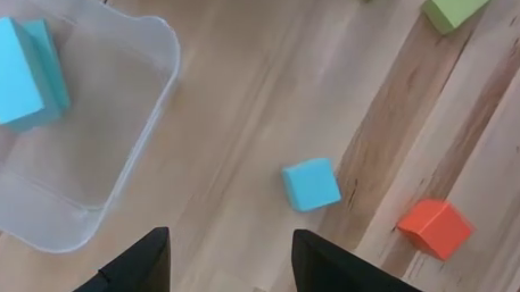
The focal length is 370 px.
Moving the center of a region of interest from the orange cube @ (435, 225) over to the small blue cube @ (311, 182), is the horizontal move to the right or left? left
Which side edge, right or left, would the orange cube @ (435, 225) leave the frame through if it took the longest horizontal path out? left
